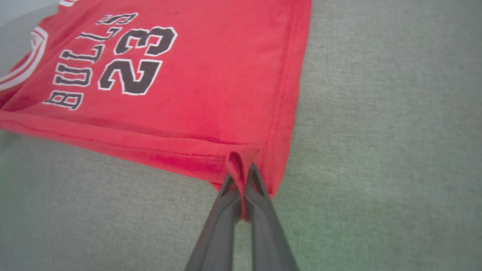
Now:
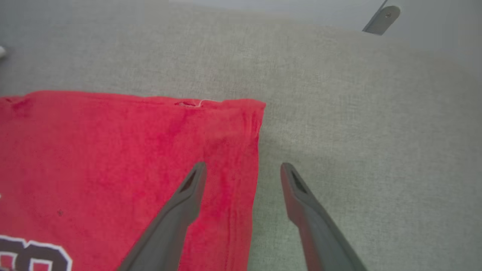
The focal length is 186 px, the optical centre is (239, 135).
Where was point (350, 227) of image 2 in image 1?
[406, 61]
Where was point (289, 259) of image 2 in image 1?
[345, 88]
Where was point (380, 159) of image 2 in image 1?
[427, 12]
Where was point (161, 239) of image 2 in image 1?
on the gripper
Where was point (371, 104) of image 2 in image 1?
out of view
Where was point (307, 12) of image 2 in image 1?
out of view
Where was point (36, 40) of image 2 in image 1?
out of view
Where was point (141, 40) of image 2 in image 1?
out of view
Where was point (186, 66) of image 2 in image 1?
out of view
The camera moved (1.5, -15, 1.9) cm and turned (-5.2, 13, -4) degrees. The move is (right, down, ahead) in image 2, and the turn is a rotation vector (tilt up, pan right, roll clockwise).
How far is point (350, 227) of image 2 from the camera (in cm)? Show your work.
Match in image 1: (406, 61)
Lens distortion: too large to triangulate
Estimated depth ≈ 15.8 cm
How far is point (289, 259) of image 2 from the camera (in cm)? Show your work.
Match in image 1: (345, 88)
Lens distortion: small
Without the rotation = (345, 88) rotated by (5.2, -13, 4) degrees = (300, 81)
Disparity in y = 81 − 259 = -178 px
Pixels from centre = 81 − 135 = -54 px
Depth = (focal length × move down − pixels from centre × move ahead) / disparity = (186 × (-15) − (-54) × 1.9) / (-178) = (-2790 − (-102.6)) / (-178) = -2687.4 / (-178) = 15.1 cm
